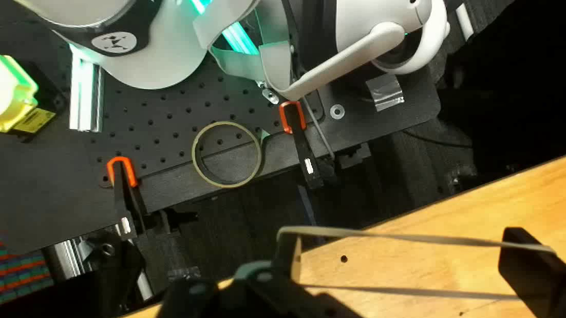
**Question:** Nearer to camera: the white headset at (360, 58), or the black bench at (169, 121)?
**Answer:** The white headset, I think.

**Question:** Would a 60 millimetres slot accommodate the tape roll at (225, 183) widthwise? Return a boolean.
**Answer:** False

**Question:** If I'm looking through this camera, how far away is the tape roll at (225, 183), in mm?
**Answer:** Approximately 509 millimetres.

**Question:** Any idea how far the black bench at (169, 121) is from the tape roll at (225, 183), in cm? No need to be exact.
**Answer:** Roughly 11 centimetres in a straight line.

